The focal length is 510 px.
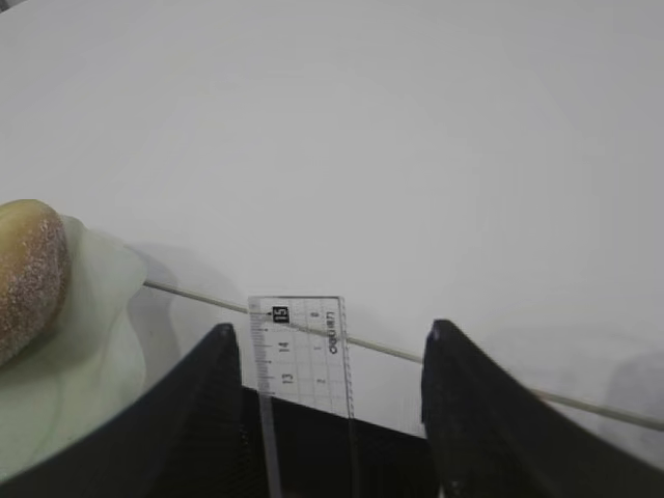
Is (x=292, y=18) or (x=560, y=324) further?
(x=292, y=18)

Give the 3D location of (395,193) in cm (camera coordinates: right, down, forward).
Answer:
(4.7, -2.7, 38.5)

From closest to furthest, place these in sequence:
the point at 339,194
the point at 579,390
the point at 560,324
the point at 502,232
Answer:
the point at 579,390
the point at 560,324
the point at 502,232
the point at 339,194

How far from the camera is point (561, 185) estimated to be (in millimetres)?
376

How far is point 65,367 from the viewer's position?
297 mm

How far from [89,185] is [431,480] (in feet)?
1.247

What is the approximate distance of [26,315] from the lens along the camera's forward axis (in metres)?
0.270

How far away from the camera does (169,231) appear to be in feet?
1.238

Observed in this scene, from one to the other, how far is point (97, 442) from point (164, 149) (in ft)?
1.355

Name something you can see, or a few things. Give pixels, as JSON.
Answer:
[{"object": "ruler", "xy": [306, 358]}]

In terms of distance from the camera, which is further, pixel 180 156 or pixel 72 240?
pixel 180 156

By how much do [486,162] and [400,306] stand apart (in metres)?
0.159

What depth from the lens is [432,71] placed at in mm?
517

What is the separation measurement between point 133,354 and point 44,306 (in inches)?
2.92

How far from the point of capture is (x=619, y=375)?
268 millimetres

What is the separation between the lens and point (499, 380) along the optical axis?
90mm

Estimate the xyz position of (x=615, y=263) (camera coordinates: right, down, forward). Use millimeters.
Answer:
(177, 21, 321)

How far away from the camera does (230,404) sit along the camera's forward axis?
0.352 feet
